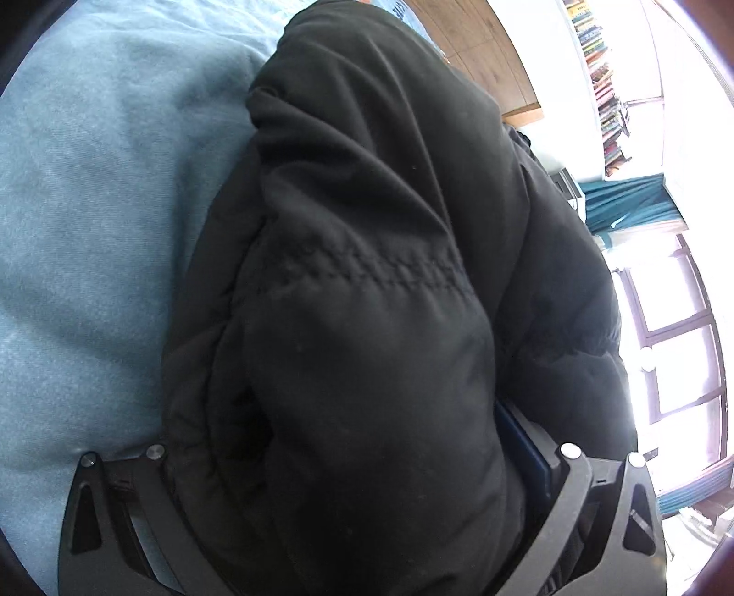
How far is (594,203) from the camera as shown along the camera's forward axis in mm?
1470

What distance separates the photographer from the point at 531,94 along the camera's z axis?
94.8 cm

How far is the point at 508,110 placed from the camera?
1.071m

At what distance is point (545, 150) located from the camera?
1.286 metres
